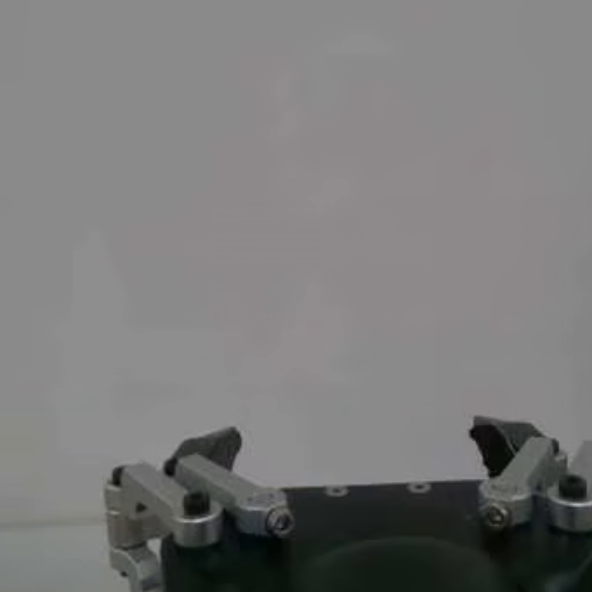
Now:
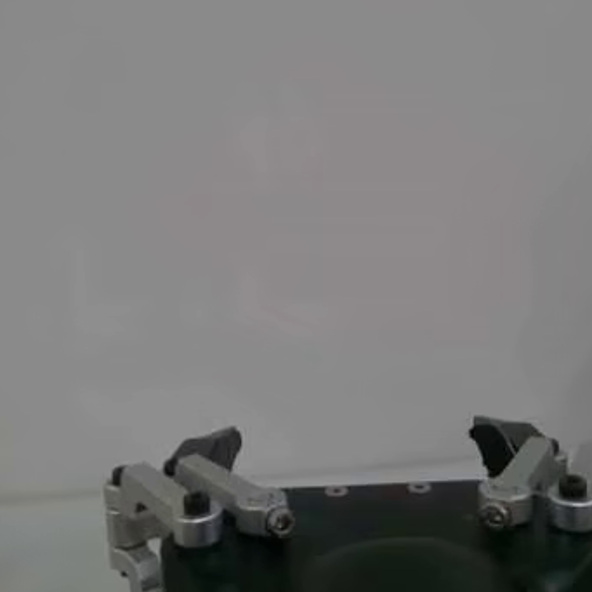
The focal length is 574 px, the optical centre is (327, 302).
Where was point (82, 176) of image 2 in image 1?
[121, 204]
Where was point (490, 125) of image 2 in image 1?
[537, 154]
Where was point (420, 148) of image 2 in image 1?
[465, 178]
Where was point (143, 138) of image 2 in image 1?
[181, 167]
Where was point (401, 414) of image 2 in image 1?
[441, 448]
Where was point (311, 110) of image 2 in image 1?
[352, 139]
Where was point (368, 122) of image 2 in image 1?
[411, 151]
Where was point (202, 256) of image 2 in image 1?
[239, 285]
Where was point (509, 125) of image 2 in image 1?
[557, 154]
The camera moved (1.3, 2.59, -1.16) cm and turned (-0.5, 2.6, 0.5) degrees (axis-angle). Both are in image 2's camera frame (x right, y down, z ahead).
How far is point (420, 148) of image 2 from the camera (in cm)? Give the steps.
Same point in image 1: (465, 178)
Lens distortion: small
With the camera's turn undone = (465, 178) rotated by (0.5, -2.6, -0.5) degrees = (437, 173)
Disparity in y = 173 - 148 = 25 px
Pixels from centre = 173 - 302 = -129 px
Depth = (focal length × move down - pixels from centre × move ahead) / disparity = (574 × 2.59 - (-129) × (-1.16)) / 25 = (1486.66 - 149.64) / 25 = 1337.02 / 25 = 53.5 cm
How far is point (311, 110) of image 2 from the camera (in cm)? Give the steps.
Same point in image 1: (352, 139)
Lens distortion: small
With the camera's turn undone = (352, 139) rotated by (0.5, -2.6, -0.5) degrees = (325, 134)
Disparity in y = 134 - 110 = 24 px
Pixels from centre = 134 - 302 = -168 px
Depth = (focal length × move down - pixels from centre × move ahead) / disparity = (574 × 2.59 - (-168) × (-1.16)) / 24 = (1486.66 - 194.88) / 24 = 1291.78 / 24 = 53.8 cm
